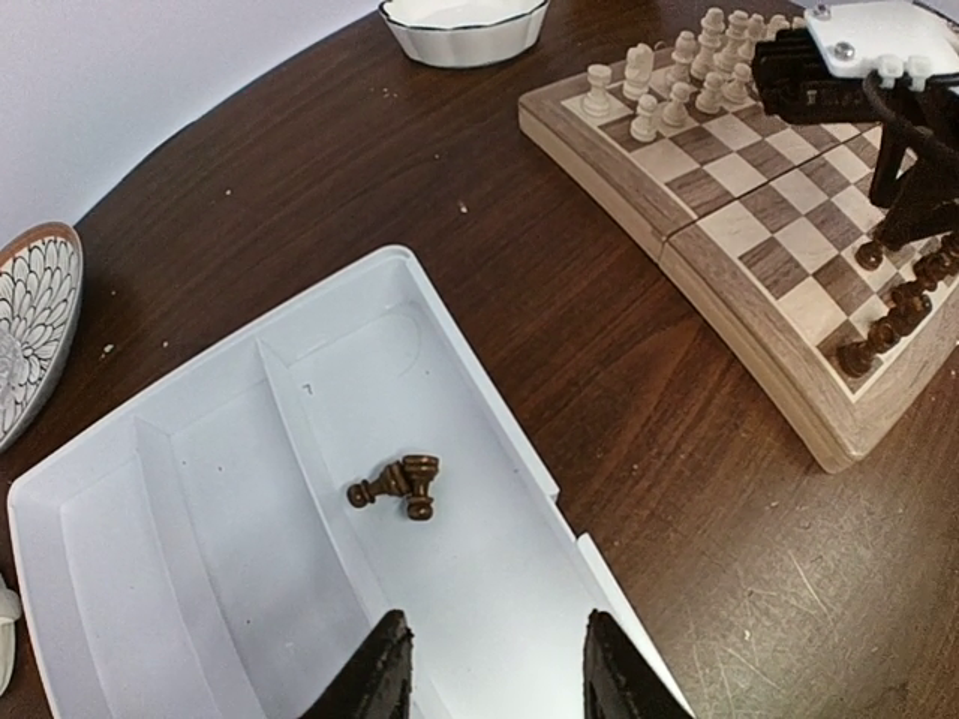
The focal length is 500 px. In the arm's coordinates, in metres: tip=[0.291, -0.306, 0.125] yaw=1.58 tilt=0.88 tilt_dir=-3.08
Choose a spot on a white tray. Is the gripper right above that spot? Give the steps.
White tray: at (195, 465)
Where the gripper would land: (516, 620)
Error right in the picture ≈ -0.164 m
Error up in the picture ≈ 0.065 m
Picture right, in the arm's axes = (cos(yaw), sin(yaw)) = (cos(1.58), sin(1.58)) = (-0.009, 1.000)
Picture up, in the arm's axes = (-sin(yaw), cos(yaw)) = (-1.000, -0.009)
Move = error right × picture right + error up × picture up = -0.164 × (-0.009, 1.000) + 0.065 × (-1.000, -0.009) = (-0.064, -0.165) m
Target = tip + move = (0.291, -0.306) + (-0.064, -0.165) = (0.227, -0.471) m
Distance to move = √((-0.064)² + (-0.165)²) = 0.177 m
Lined up (within 0.02 m)? 0.177 ≥ 0.02, so no
